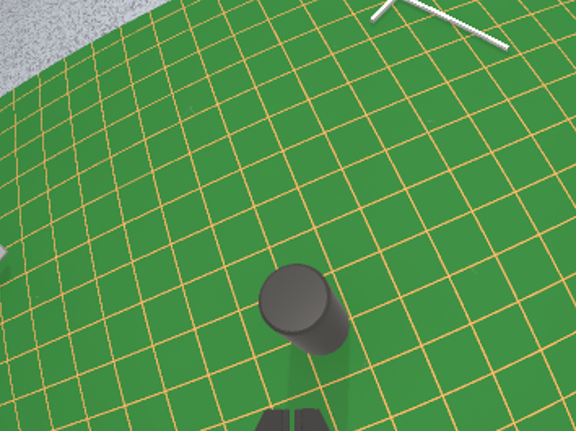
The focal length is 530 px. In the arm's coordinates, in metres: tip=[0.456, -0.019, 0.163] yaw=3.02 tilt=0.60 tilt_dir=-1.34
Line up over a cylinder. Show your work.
Cylinder: at (303, 309)
Where the gripper would land, going straight down: (354, 426)
Gap right in the picture ≈ -0.009 m
Gap up in the picture ≈ 0.036 m
Picture right, in the arm's axes = (cos(yaw), sin(yaw)) = (cos(3.02), sin(3.02)) = (-0.993, 0.121)
Picture up, in the arm's axes = (-sin(yaw), cos(yaw)) = (-0.121, -0.993)
Move = gap right × picture right + gap up × picture up = -0.009 × (-0.993, 0.121) + 0.036 × (-0.121, -0.993) = (0.005, -0.037) m
Goal = tip + move = (0.456, -0.019) + (0.005, -0.037) = (0.461, -0.056) m
Distance to move = √(0.005² + (-0.037)²) = 0.037 m
Lined up to begin with (within 0.02 m)? 0.037 ≥ 0.02, so no
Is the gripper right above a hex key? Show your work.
Hex key: at (440, 15)
Where the gripper would land, going straight down: (354, 426)
Gap right in the picture ≈ 0.054 m
Gap up in the picture ≈ 0.191 m
Picture right, in the arm's axes = (cos(yaw), sin(yaw)) = (cos(3.02), sin(3.02)) = (-0.993, 0.121)
Picture up, in the arm's axes = (-sin(yaw), cos(yaw)) = (-0.121, -0.993)
Move = gap right × picture right + gap up × picture up = 0.054 × (-0.993, 0.121) + 0.191 × (-0.121, -0.993) = (-0.077, -0.183) m
Goal = tip + move = (0.456, -0.019) + (-0.077, -0.183) = (0.379, -0.202) m
Distance to move = √((-0.077)² + (-0.183)²) = 0.199 m
Lined up (within 0.02 m)? 0.199 ≥ 0.02, so no
